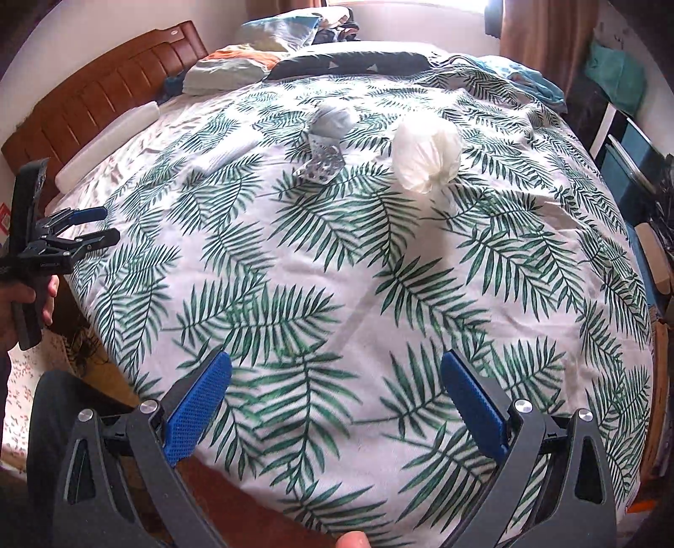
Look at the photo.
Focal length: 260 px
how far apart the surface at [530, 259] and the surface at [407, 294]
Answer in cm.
about 15.0 cm
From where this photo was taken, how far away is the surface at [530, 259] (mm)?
about 217 mm
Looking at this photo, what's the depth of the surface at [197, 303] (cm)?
about 24.0 cm
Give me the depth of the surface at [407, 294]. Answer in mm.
about 219 mm
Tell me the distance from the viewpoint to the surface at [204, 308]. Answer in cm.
about 23.6 cm
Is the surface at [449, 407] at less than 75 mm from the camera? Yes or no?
no
